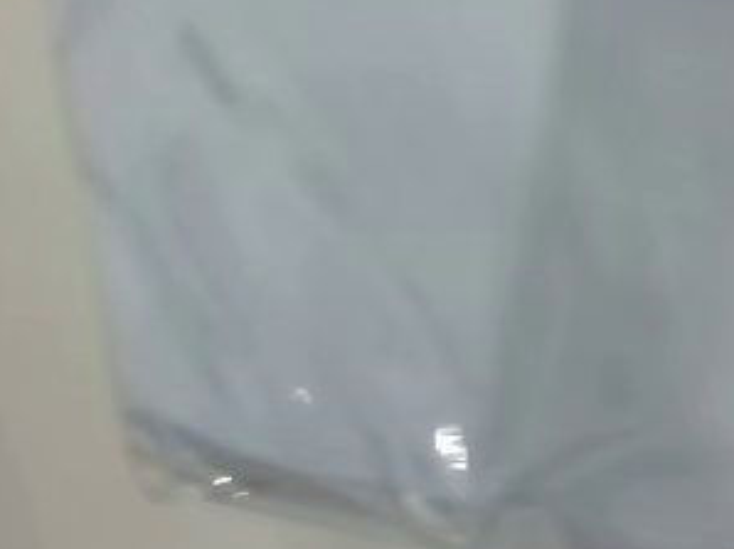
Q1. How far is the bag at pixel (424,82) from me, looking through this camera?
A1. 20 centimetres

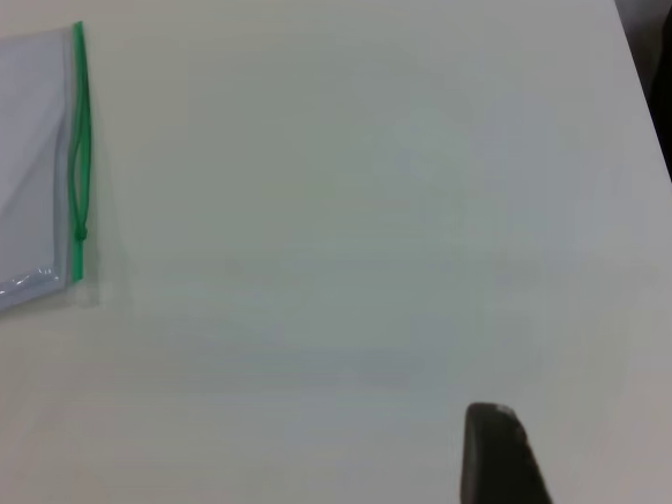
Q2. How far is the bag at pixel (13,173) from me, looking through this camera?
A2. 60 centimetres

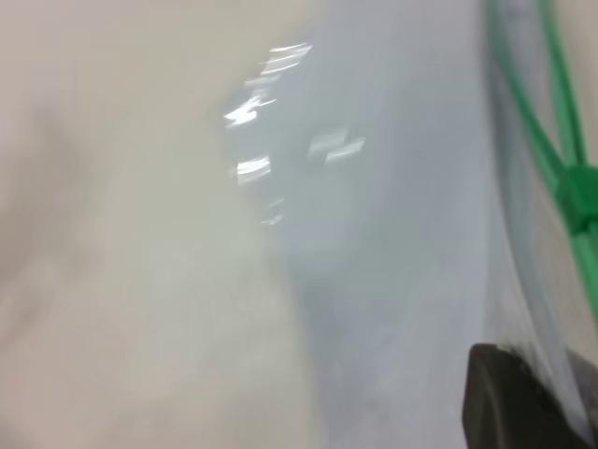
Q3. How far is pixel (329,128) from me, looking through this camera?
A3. 35 centimetres

